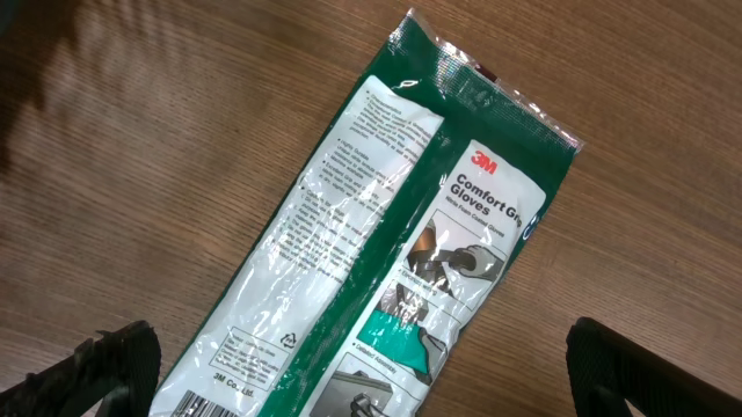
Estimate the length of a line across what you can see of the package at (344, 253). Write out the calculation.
Physical size ≈ 12.4 cm
Edge pixels: (277, 210), (461, 328)
Apparent size = √((461 - 277)² + (328 - 210)²) = 219 px
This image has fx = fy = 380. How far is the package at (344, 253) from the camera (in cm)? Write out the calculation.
Depth = focal length × physical size / apparent size = 380 × 12.4 / 219 = 21.5 cm
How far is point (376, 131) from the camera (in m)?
0.22
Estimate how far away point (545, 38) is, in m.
0.25
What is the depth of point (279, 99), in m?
0.22
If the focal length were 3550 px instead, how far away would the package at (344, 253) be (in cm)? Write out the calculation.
Depth = focal length × physical size / apparent size = 3550 × 12.4 / 219 = 201.0 cm
